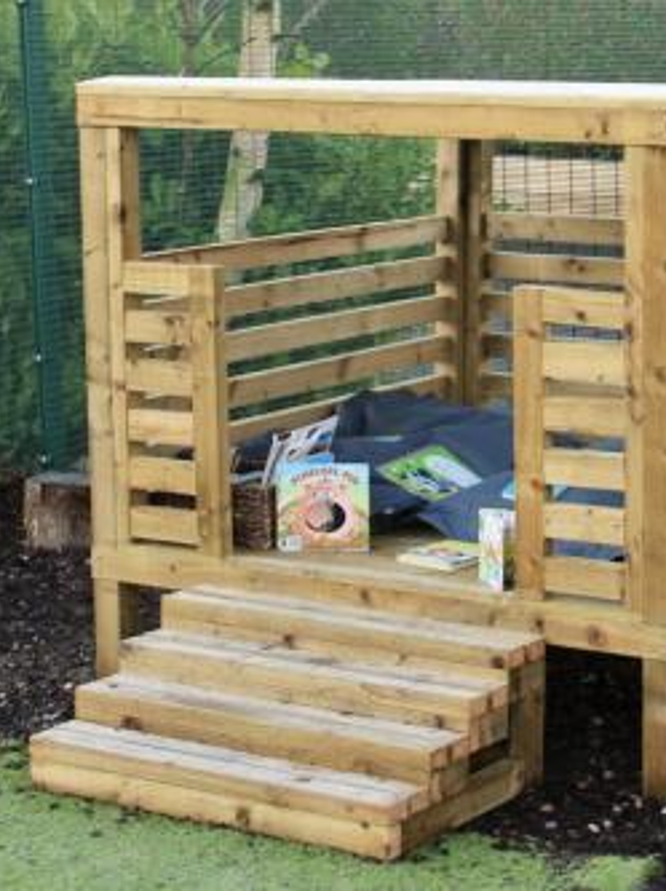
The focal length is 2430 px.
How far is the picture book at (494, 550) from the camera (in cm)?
620.3
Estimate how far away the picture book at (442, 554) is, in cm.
655.9
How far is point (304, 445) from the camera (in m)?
7.012
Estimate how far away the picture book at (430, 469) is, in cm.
715.6
